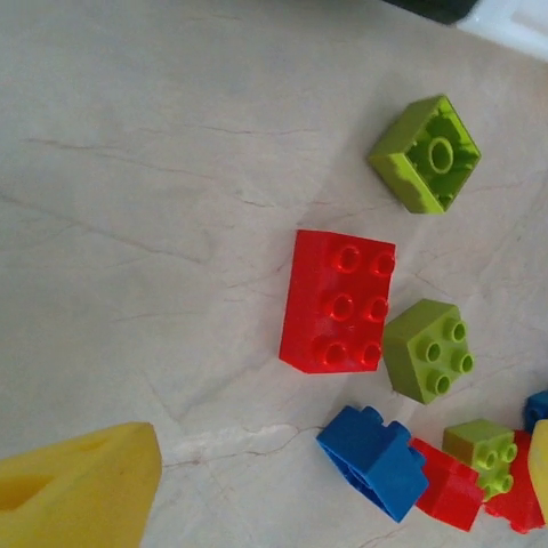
**Question:** Could you tell me whether the red brick @ 338,301 would fit into a gap 5 cm wide? Yes or no?
**Answer:** yes

**Question:** How far does the lime brick @ 429,351 lie from the point of view of this shot? Tell me briefly.
**Answer:** Roughly 18.2 cm.

**Question:** Compute the norm of the vector from the red brick @ 338,301 to the lime brick @ 429,351. Tell me briefly.
**Answer:** It's about 5.3 cm.

